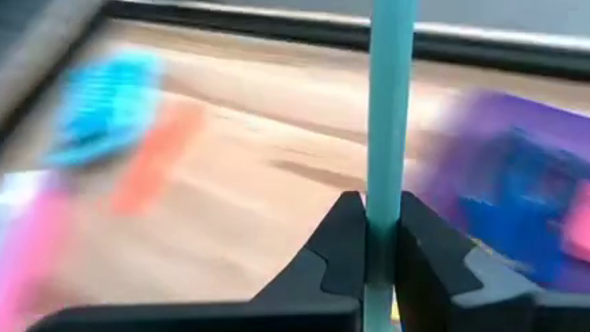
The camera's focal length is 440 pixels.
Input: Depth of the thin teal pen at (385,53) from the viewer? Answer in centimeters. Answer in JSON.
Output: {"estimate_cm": 7.2}
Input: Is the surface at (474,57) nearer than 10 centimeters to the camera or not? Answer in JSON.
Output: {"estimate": false}
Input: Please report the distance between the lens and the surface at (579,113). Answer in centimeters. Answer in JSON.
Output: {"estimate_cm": 28.5}
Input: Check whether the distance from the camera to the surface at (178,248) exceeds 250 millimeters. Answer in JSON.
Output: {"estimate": true}
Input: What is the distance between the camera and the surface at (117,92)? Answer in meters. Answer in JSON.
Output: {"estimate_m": 0.539}
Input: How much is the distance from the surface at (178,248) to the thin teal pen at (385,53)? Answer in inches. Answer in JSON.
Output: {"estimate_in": 14.7}
